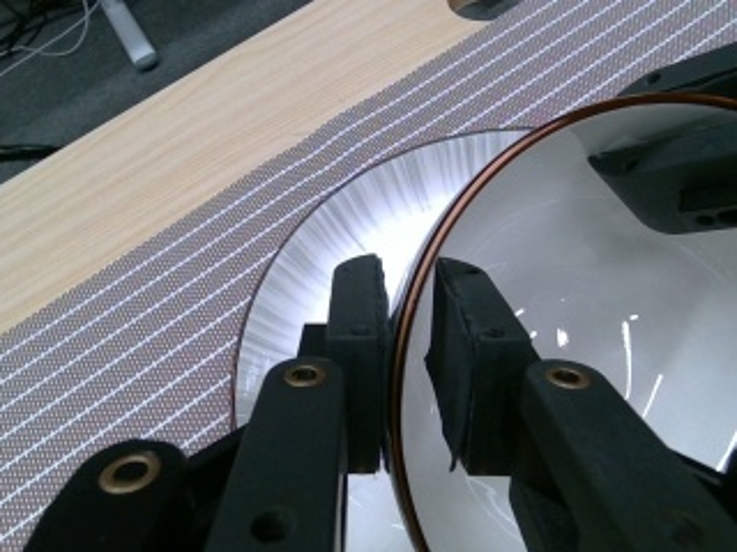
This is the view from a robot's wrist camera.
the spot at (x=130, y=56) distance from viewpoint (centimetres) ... 143.3
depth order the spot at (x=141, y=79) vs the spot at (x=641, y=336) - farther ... spot at (x=141, y=79)
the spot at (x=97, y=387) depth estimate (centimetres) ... 20.5
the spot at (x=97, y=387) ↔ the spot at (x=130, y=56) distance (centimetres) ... 152.0
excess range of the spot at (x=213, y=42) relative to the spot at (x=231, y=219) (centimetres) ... 120.2
